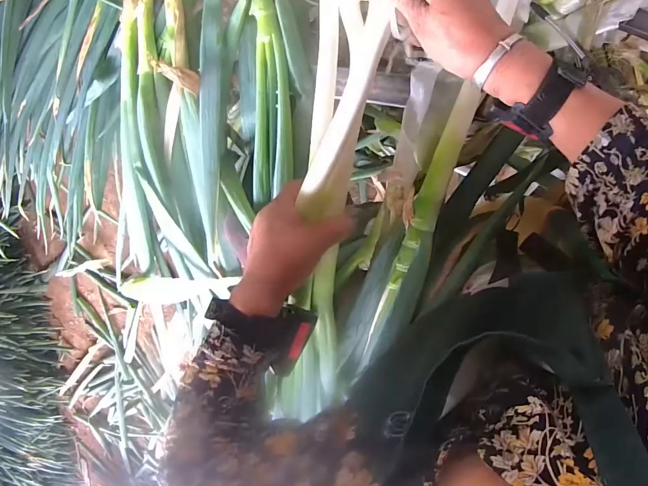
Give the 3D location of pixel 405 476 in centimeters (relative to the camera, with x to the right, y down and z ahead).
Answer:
(4.3, 13.4, 19.4)

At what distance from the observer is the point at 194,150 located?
0.49 metres

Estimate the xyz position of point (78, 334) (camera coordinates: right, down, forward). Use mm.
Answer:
(-818, 298, 1096)

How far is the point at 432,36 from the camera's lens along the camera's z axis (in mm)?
249

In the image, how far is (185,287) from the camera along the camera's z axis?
628 mm

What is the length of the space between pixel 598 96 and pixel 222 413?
15.26 inches

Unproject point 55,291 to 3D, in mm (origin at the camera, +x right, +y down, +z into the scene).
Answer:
(-917, 166, 1109)

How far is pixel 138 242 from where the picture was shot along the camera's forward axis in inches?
23.42

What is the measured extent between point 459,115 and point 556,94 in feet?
0.56

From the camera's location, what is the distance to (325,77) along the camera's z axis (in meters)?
0.38

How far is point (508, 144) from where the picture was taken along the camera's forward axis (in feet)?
1.35

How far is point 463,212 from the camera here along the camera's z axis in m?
0.44

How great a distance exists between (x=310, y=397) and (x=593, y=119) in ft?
1.30

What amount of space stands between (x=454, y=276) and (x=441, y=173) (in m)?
0.11

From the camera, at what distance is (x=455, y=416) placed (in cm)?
23.8

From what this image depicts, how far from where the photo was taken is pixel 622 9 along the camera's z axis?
306 millimetres

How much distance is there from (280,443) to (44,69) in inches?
26.69

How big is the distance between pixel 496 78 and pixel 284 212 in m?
0.22
